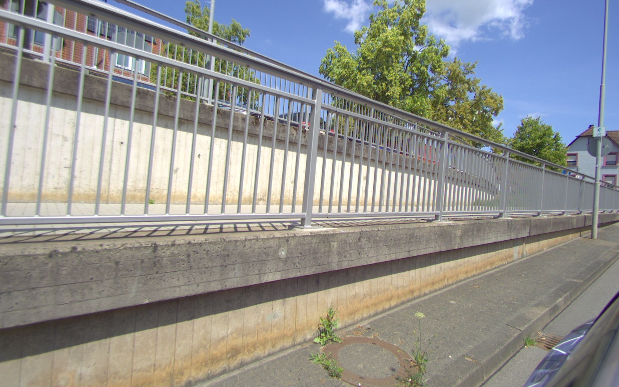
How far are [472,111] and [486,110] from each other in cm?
192

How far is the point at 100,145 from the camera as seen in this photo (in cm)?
487

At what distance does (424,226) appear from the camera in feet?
12.6

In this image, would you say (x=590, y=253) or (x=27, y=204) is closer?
(x=27, y=204)

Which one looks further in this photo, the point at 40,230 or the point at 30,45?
the point at 40,230

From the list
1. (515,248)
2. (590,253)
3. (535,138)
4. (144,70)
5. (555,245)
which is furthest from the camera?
(535,138)

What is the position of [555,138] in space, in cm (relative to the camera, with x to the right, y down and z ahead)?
(2391, -472, 3065)

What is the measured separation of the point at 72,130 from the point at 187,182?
1823mm

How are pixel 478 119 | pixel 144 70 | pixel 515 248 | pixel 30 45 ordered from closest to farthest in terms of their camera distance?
pixel 30 45, pixel 144 70, pixel 515 248, pixel 478 119

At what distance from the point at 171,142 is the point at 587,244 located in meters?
10.3

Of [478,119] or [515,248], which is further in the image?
[478,119]

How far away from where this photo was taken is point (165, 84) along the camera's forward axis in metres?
2.05

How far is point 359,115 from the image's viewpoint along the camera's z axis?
3.25 meters

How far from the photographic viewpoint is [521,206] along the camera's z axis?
21.9 ft

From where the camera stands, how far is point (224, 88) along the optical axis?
229cm

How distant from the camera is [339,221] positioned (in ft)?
11.7

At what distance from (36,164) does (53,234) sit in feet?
10.6

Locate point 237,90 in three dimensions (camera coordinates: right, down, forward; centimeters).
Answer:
(-51, -72, 240)

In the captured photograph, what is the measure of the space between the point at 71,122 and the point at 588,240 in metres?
12.4

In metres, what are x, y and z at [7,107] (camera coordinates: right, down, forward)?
(-3.85, -1.02, 4.14)

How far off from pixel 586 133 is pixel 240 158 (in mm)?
53108

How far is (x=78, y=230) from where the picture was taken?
2.06 meters

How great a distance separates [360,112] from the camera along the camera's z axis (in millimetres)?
3257
